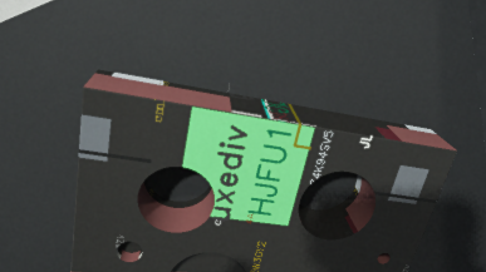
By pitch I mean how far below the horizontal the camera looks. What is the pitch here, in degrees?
68°
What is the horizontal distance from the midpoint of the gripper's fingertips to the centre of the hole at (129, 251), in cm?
8 cm
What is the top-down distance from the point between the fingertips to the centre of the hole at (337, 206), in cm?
7 cm
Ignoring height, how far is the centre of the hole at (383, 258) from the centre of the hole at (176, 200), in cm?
10 cm
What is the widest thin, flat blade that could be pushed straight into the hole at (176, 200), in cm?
3 cm
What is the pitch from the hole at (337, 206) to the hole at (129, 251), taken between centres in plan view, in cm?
9 cm
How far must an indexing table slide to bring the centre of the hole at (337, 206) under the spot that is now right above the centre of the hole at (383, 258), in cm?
4 cm
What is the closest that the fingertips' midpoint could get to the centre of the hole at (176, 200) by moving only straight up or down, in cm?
5 cm
